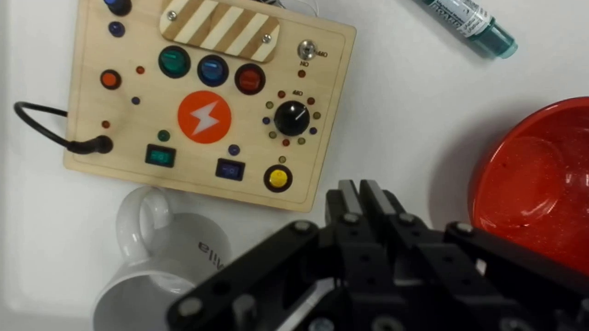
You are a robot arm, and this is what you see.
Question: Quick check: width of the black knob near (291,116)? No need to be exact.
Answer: I'd say 0.03 m.

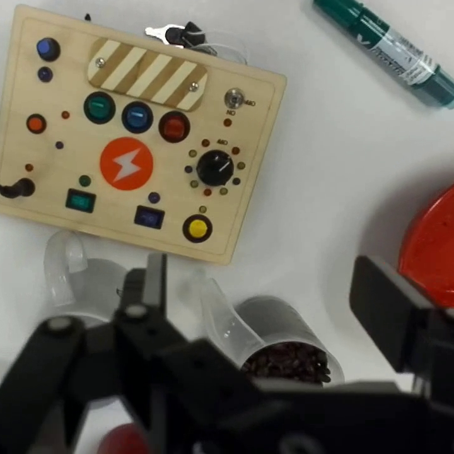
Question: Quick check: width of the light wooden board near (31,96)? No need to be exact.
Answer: I'd say 0.19 m.

